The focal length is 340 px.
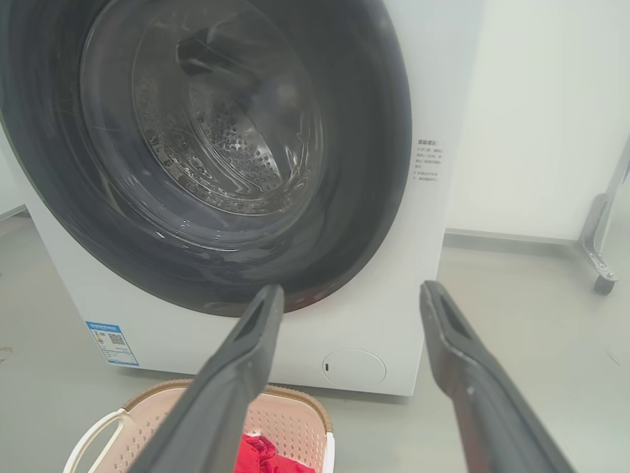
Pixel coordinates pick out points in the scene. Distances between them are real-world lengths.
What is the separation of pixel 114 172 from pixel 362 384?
48.2 centimetres

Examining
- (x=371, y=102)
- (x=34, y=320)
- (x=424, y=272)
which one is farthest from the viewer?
(x=34, y=320)

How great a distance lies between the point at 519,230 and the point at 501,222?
66 mm

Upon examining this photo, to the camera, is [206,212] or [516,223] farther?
[516,223]

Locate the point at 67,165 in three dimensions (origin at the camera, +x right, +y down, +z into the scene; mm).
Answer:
(-289, -83, 427)

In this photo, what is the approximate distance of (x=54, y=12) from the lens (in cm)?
34.6

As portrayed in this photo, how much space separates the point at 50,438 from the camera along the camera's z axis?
1.783 ft

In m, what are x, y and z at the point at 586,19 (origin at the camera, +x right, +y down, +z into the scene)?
(0.593, -0.480, 0.711)

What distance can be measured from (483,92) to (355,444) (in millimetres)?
821

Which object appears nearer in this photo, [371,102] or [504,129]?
[371,102]

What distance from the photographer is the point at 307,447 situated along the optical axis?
47.4 centimetres

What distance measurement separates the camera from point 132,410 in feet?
1.438

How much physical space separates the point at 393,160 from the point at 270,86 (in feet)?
0.584

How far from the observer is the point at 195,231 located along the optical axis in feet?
1.642

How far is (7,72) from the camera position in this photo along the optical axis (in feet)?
1.203

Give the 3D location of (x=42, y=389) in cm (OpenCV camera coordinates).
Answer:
(-49.3, 27.7, 62.7)

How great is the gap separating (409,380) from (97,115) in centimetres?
56.6

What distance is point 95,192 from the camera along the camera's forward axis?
17.67 inches

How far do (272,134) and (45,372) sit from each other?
640 mm

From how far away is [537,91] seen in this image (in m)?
0.797

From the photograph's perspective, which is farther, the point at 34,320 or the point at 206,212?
the point at 34,320

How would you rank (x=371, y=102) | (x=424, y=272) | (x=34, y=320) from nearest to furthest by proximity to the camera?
(x=371, y=102)
(x=424, y=272)
(x=34, y=320)

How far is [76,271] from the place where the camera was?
528mm
